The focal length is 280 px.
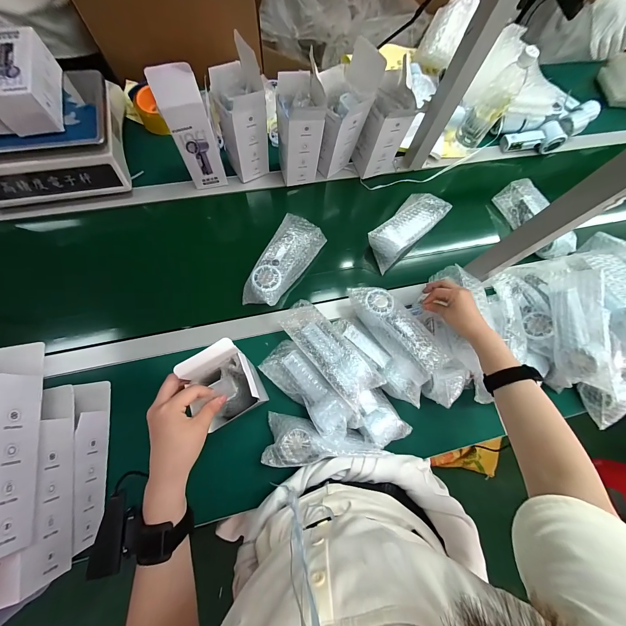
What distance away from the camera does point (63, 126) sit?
1.677 feet

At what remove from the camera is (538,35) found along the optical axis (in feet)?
2.777

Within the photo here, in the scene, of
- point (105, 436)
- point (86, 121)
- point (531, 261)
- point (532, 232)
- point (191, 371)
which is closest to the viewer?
point (191, 371)

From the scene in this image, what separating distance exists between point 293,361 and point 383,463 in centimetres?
22.4

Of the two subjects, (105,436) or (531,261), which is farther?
(531,261)

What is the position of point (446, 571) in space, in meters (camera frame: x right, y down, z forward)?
(0.105, 0.203, 0.218)

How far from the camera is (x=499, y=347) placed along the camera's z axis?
0.416 m

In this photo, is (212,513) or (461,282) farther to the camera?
(461,282)

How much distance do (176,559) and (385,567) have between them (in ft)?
0.746

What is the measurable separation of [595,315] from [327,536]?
1.802 ft

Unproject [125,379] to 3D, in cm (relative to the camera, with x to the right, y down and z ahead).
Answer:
(-35.6, 12.6, 52.8)

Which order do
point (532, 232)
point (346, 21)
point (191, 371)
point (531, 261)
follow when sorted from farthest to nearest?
point (346, 21) → point (531, 261) → point (532, 232) → point (191, 371)

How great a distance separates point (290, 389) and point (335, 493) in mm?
177

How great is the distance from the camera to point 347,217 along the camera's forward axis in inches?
32.37

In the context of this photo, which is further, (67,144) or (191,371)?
(67,144)

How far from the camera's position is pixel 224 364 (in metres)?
0.350

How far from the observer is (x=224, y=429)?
49.2 cm

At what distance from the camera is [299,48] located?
1399mm

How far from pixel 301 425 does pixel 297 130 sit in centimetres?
54.5

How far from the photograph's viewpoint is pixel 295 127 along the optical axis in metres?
0.526

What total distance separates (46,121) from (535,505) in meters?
0.858

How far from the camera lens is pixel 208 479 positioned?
0.468 metres

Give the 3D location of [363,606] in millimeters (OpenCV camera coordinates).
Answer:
(36, 207, 196)
